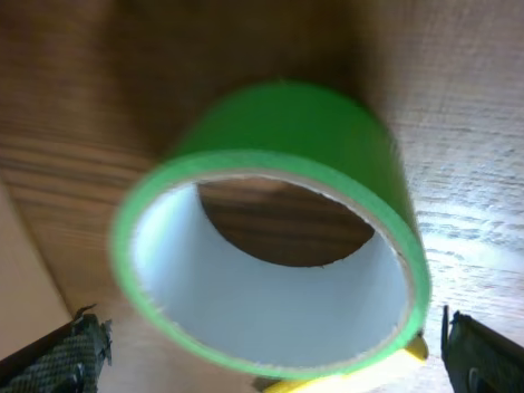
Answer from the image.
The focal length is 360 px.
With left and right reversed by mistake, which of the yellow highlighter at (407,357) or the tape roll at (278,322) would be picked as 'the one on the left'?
The yellow highlighter.
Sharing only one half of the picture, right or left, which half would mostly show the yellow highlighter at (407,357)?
Right.
